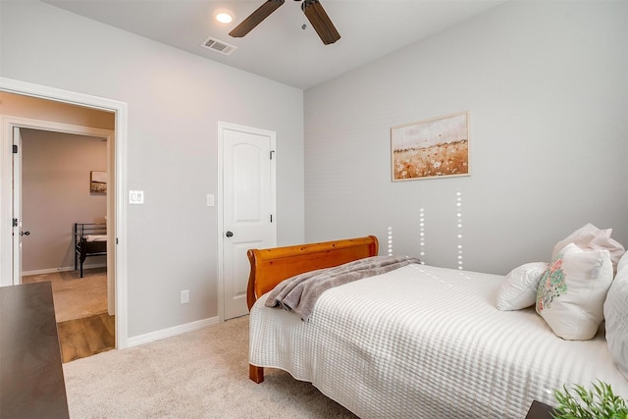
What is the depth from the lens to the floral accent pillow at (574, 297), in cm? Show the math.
Opposite edges: (584, 248), (562, 339)
Actual size parallel to the image plane: about 34.3 cm
Size in the image = sqrt((584 - 562)^2 + (339 - 248)^2) = 94 px
Focal length: about 320 px
Distance from the camera = focal length * actual size / size in the image = 320 * 34.3 / 94 = 116.8 cm
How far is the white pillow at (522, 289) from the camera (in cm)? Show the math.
Opposite edges: (496, 307), (547, 264)
Actual size parallel to the image plane: about 31.9 cm
Size in the image = sqrt((547 - 496)^2 + (307 - 264)^2) = 67 px
Distance from the camera = focal length * actual size / size in the image = 320 * 31.9 / 67 = 152.4 cm
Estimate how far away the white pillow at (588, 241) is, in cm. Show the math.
Opposite edges: (558, 242), (622, 255)
Actual size parallel to the image plane: about 33.5 cm
Size in the image = sqrt((622 - 558)^2 + (255 - 242)^2) = 65 px
Distance from the camera = focal length * actual size / size in the image = 320 * 33.5 / 65 = 164.9 cm
